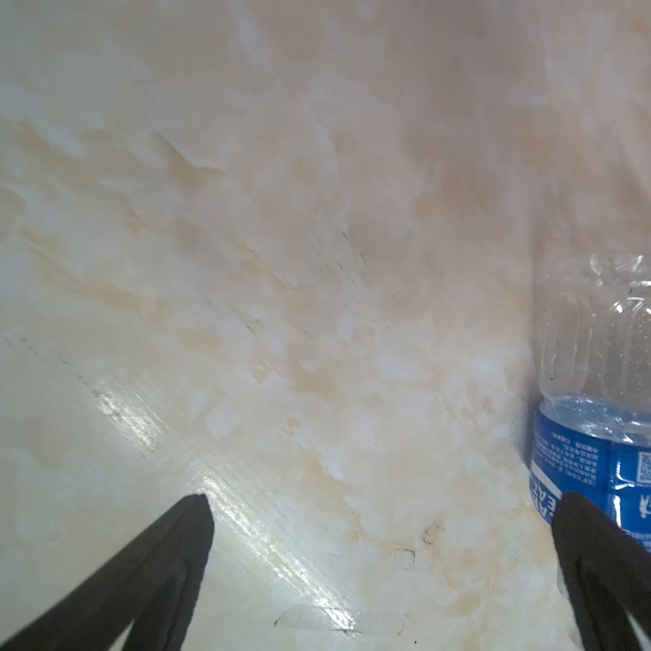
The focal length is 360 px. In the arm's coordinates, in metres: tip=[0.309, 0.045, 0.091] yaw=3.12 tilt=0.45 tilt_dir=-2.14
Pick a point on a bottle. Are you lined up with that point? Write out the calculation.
Bottle: pixel (613, 451)
Where the gripper would land: (332, 408)
Error right in the picture ≈ 0.109 m
Error up in the picture ≈ -0.010 m
Picture right, in the arm's axes = (cos(yaw), sin(yaw)) = (cos(3.12), sin(3.12)) = (-1.000, 0.022)
Picture up, in the arm's axes = (-sin(yaw), cos(yaw)) = (-0.022, -1.000)
Move = error right · picture right + error up · picture up = 0.109 · (-1.000, 0.022) + (-0.010) · (-0.022, -1.000) = (-0.109, 0.012) m
Target = tip + move = (0.309, 0.045) + (-0.109, 0.012) = (0.200, 0.057) m
Distance to move = √((-0.109)² + 0.012²) = 0.110 m
Lined up (within 0.02 m)? 0.110 ≥ 0.02, so no
